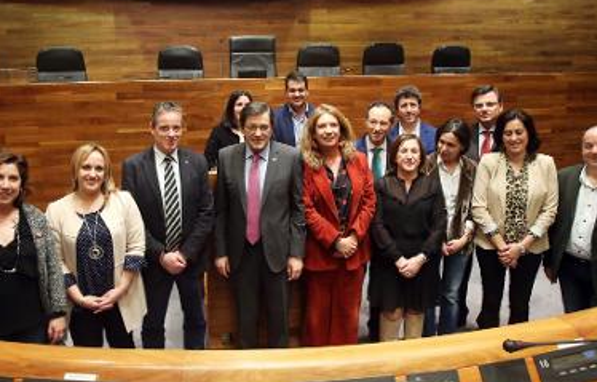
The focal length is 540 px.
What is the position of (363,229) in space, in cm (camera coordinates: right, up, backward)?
(27, -16, -238)

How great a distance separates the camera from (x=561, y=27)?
686cm

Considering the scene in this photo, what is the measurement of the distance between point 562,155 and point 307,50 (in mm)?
2408

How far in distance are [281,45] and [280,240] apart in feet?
13.9

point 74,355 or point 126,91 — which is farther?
point 126,91

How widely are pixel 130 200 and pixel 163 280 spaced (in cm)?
44

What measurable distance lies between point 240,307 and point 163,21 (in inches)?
167

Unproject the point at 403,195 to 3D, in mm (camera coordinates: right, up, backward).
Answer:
(461, -18, -2475)

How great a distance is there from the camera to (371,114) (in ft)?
9.07

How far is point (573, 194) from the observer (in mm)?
2517

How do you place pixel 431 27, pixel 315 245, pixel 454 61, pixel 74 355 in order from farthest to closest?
pixel 431 27 → pixel 454 61 → pixel 315 245 → pixel 74 355

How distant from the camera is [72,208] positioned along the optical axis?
80.3 inches

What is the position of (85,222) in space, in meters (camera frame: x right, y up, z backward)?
(-0.82, -0.12, -2.04)

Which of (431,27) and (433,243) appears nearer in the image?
(433,243)

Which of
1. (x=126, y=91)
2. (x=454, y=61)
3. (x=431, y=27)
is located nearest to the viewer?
(x=126, y=91)

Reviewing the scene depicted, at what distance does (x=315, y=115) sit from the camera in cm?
235

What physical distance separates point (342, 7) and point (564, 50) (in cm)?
287

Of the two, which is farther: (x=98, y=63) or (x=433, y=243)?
(x=98, y=63)

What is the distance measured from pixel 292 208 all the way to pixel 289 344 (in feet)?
2.41

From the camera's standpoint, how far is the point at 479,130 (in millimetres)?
3147

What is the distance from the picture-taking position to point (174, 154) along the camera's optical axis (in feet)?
7.76

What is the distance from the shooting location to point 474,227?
8.68 ft

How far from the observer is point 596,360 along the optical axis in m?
1.48
